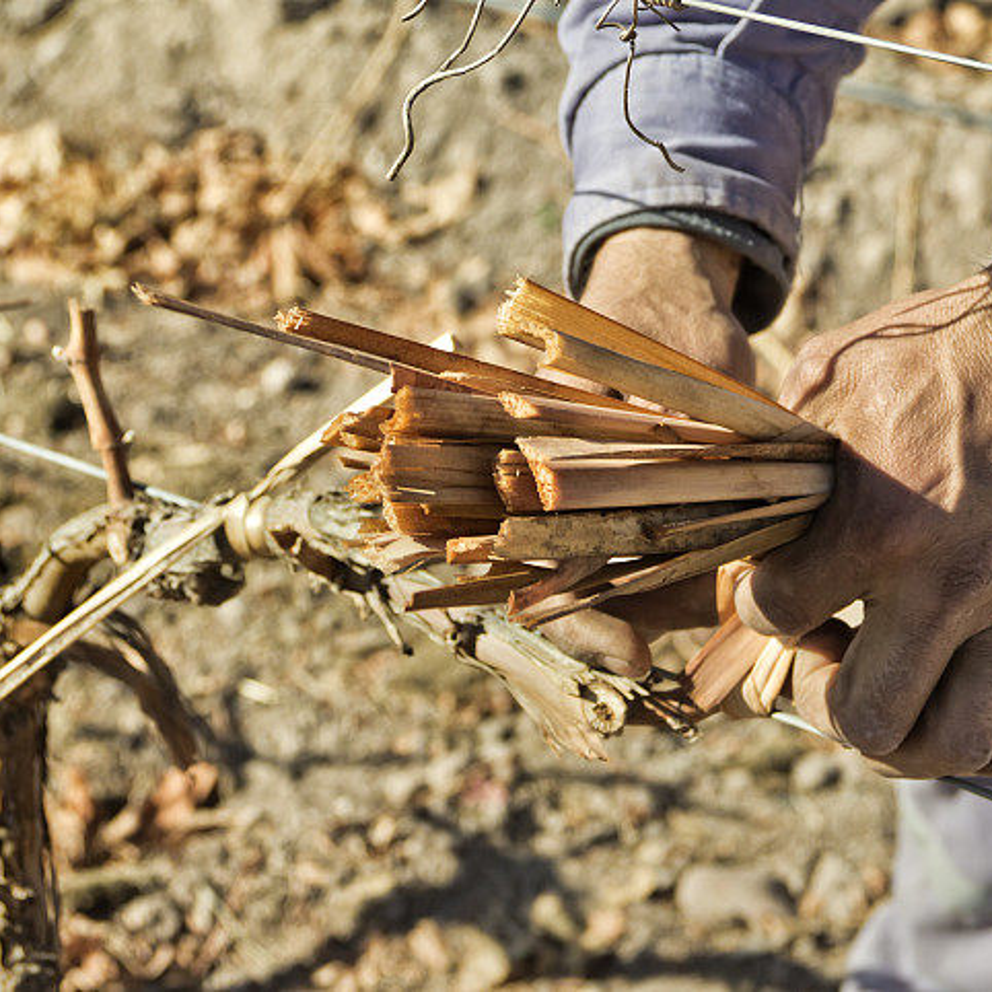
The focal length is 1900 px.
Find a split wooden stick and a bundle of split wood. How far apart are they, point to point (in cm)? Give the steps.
Split wooden stick: at (420, 357), depth ≈ 45.8 cm
Bundle of split wood: at (704, 494), depth ≈ 44.9 cm
Offset in the image plane ≈ 7.6 cm
Depth offset = 45.8 - 44.9 = 0.9 cm
Straight-line distance = sqrt(offset in the image plane^2 + depth offset^2) = sqrt(7.6^2 + 0.9^2) = 7.7 cm
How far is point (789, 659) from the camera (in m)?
0.522
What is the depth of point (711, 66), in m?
0.565
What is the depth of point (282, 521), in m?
0.527
